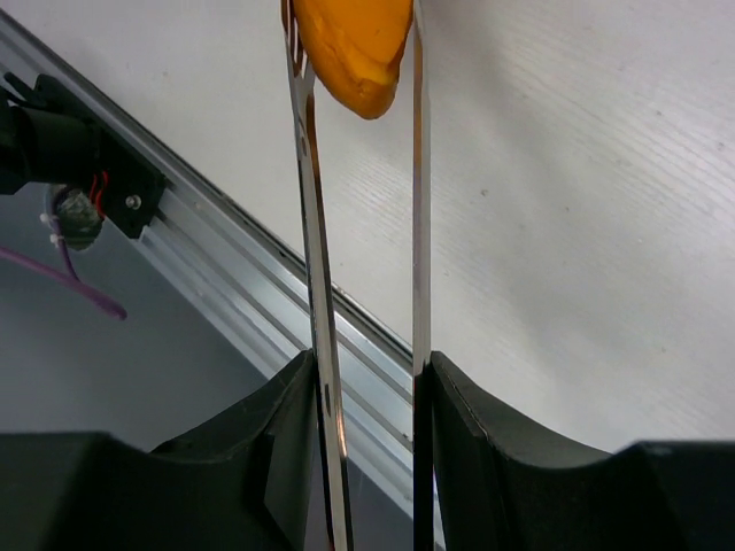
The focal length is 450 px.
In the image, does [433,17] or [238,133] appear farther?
[238,133]

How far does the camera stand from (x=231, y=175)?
1.226ft

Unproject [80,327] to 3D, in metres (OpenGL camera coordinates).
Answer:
(-0.322, -0.049, -0.487)

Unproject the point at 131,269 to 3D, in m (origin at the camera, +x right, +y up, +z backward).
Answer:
(-0.238, 0.013, -0.435)

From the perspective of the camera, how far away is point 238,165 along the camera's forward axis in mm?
369

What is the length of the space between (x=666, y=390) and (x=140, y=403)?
1.515ft

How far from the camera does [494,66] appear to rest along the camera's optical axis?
0.272m

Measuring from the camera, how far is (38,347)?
0.514 metres

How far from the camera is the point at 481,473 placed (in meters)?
0.071

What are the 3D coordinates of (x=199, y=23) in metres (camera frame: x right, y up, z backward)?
(-0.146, 0.214, -0.369)

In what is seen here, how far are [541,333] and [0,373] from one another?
23.93 inches

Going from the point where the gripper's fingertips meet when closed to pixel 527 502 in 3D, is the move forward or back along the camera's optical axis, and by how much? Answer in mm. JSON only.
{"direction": "back", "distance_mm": 97}

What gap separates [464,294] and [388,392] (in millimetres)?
92

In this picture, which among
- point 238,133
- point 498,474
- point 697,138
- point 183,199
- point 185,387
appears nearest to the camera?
point 498,474

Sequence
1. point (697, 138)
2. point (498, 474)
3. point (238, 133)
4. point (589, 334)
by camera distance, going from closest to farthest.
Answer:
point (498, 474), point (697, 138), point (589, 334), point (238, 133)

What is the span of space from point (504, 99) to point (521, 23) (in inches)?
1.69

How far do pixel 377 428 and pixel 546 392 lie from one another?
0.125m

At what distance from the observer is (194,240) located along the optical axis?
396 mm

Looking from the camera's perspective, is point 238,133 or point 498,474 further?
point 238,133

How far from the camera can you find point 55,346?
0.504 meters

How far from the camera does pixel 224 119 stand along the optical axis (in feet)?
1.212

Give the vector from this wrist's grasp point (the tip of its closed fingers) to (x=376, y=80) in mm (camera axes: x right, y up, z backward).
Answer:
(1, 85, 0)

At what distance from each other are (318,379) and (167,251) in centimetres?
33.8

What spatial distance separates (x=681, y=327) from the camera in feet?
0.806

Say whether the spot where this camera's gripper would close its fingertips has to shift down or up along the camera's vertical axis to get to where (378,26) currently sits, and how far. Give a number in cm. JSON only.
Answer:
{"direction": "up", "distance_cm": 10.0}

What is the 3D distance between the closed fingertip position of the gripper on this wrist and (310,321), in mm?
201

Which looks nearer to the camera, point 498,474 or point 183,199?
point 498,474
